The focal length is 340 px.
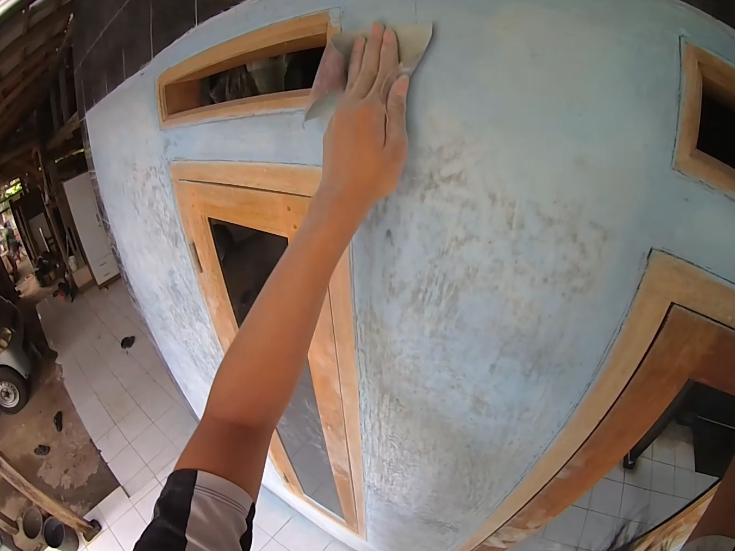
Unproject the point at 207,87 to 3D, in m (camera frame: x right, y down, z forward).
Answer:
(-0.358, -0.436, 0.613)

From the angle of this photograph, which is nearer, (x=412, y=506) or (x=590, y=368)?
(x=590, y=368)

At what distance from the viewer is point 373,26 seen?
0.263m

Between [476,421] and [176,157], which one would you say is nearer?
[476,421]

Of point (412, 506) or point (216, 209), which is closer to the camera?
point (216, 209)

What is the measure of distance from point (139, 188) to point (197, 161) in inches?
15.17

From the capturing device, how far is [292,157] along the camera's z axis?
41.2 centimetres

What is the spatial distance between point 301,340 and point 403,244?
158 millimetres

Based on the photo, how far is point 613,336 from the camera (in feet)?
0.903

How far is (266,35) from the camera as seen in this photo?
338mm

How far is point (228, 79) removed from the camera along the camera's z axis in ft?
1.970

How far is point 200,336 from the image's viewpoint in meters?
0.978

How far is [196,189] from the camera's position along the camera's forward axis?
57.6cm

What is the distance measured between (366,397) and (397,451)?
0.150m

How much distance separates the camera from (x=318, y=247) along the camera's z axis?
11.40 inches

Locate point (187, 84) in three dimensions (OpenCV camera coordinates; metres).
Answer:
(-0.363, -0.401, 0.534)

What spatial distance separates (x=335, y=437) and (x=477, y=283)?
0.581 m

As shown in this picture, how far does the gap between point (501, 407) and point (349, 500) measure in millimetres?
860

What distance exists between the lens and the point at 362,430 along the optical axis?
65.0 cm

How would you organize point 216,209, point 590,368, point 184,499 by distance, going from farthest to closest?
point 216,209 > point 590,368 > point 184,499

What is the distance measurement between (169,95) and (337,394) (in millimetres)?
711

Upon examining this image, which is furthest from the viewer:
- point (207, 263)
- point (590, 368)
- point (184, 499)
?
point (207, 263)

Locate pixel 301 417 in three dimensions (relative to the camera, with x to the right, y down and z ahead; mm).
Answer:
(-172, 377, 818)
